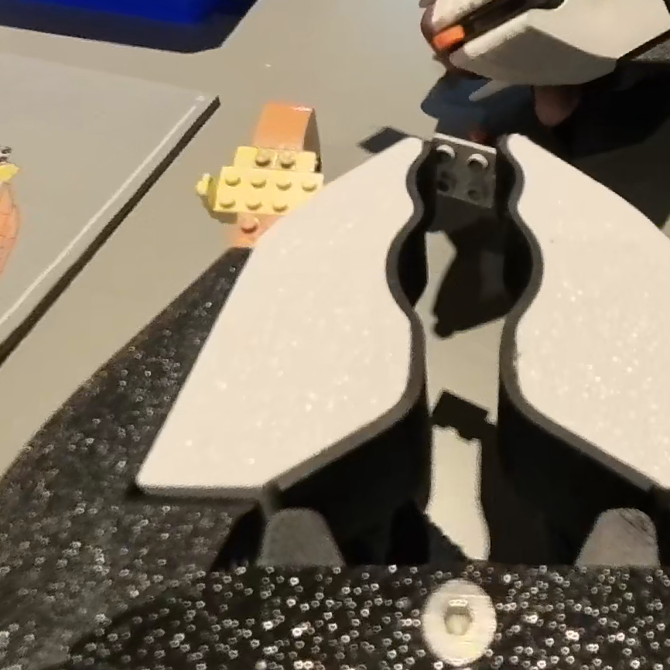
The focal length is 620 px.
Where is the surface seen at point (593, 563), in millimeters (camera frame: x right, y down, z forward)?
(24, 20, 58)

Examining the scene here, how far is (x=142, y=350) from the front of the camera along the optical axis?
0.086 meters

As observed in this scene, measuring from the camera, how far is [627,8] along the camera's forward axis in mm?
167

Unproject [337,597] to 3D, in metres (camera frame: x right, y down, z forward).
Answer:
(0.001, 0.020, 0.057)

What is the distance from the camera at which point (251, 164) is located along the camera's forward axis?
8.14 inches

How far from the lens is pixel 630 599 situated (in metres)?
0.052

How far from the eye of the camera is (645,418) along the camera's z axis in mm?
67

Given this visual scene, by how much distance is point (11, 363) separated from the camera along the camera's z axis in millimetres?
221

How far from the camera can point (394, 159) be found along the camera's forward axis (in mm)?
113

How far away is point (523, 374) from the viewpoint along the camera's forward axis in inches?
2.92

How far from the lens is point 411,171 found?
0.357 ft

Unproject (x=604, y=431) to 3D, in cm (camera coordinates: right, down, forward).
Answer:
(3.0, 1.0, 6.7)
